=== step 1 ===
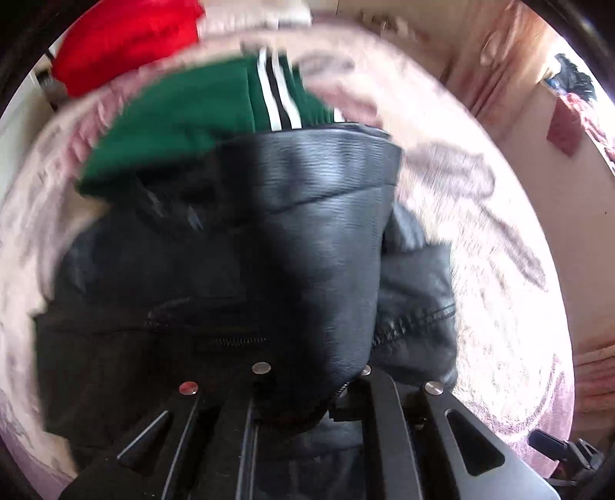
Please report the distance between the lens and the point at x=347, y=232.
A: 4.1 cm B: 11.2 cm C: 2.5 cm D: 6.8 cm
D: 6.8 cm
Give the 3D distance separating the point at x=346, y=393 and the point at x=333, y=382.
0.8 cm
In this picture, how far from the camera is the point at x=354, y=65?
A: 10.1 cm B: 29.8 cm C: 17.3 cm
B: 29.8 cm
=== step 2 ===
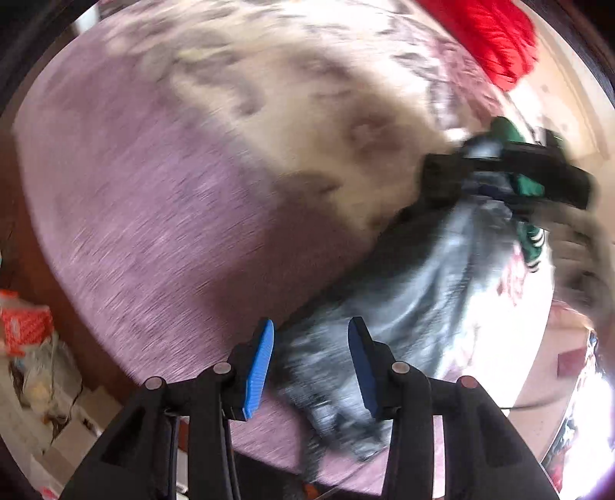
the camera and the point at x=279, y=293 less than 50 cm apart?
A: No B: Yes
B: Yes
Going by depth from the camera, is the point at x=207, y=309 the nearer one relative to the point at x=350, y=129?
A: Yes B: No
A: Yes
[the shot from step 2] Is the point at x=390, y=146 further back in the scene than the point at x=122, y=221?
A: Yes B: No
A: Yes
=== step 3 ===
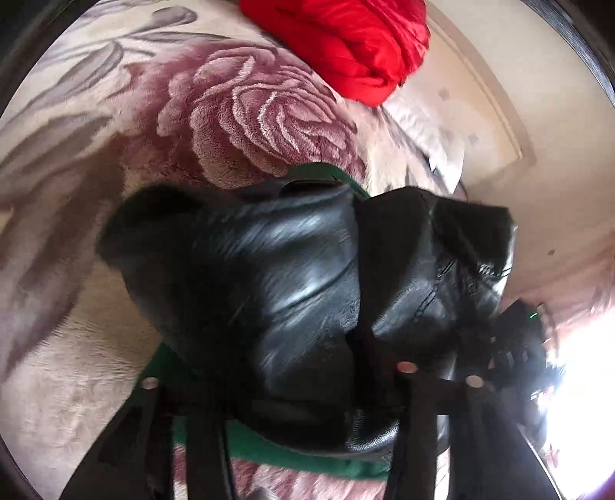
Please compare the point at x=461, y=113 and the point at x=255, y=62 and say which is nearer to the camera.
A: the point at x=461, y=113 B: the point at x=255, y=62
B: the point at x=255, y=62
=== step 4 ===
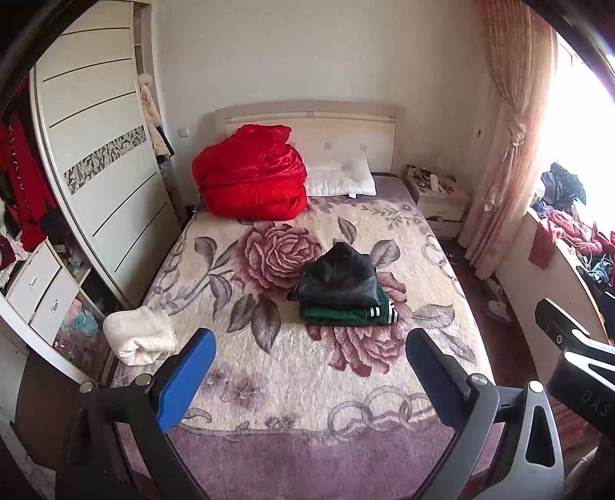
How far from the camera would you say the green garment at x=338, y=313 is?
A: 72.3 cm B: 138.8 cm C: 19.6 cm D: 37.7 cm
A: 72.3 cm
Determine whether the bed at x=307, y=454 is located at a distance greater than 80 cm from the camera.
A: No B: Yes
A: No
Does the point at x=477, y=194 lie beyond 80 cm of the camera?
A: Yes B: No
A: Yes
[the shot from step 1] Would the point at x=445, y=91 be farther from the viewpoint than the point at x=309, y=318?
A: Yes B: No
A: Yes
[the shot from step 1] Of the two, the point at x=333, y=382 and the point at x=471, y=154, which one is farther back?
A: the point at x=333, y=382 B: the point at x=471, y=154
B: the point at x=471, y=154
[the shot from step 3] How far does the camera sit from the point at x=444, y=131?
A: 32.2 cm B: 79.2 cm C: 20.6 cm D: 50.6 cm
B: 79.2 cm
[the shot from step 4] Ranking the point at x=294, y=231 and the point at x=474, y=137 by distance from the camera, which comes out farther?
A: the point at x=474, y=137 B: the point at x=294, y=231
A: the point at x=474, y=137
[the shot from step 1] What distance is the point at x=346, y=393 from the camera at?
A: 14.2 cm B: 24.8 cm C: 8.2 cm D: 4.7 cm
C: 8.2 cm
